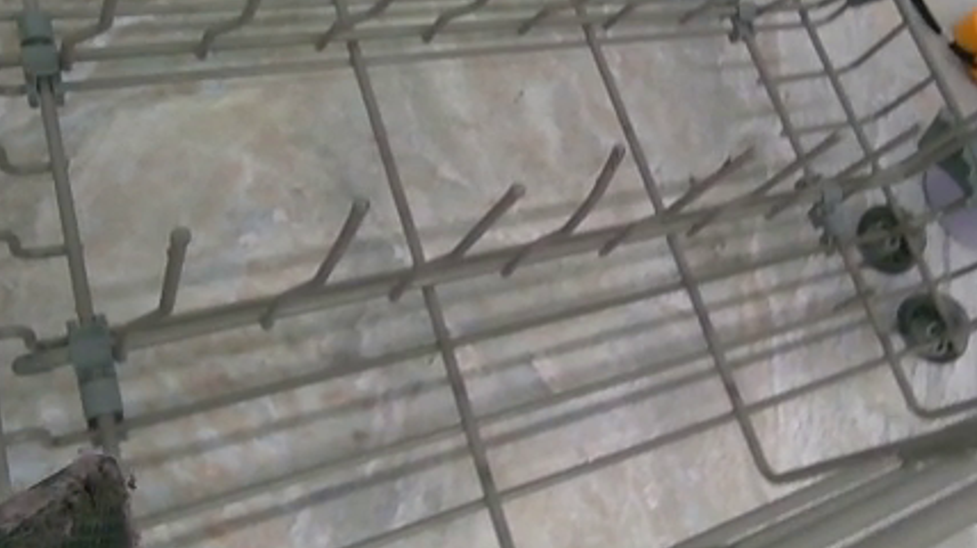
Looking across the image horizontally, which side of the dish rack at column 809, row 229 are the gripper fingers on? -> left
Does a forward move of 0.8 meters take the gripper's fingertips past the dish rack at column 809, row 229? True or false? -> true
